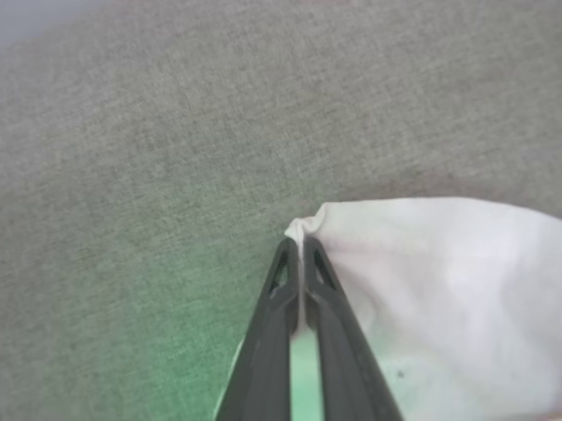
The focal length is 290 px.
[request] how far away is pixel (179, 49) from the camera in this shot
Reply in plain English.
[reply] The camera is separated from pixel (179, 49) by 4.2 inches.
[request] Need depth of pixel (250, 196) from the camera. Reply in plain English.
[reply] The z-distance from the camera to pixel (250, 196) is 4.3 inches.
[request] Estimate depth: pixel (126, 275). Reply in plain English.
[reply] Along the camera's viewing axis, pixel (126, 275) is 4.5 inches out.
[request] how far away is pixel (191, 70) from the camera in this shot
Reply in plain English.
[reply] The estimated depth of pixel (191, 70) from the camera is 4.2 inches.
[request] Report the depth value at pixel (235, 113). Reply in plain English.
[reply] In camera coordinates, pixel (235, 113) has a depth of 4.2 inches.
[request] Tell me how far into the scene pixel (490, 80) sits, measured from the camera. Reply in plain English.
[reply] In this image, the depth of pixel (490, 80) is roughly 3.8 inches.
